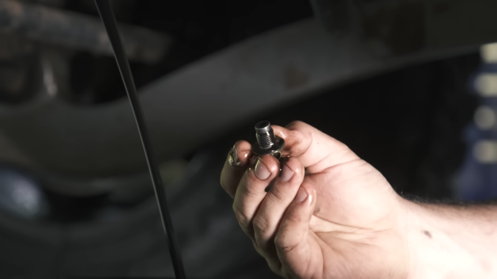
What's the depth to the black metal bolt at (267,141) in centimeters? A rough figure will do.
35 cm
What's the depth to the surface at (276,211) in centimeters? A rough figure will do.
39 cm
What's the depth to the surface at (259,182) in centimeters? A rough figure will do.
37 cm
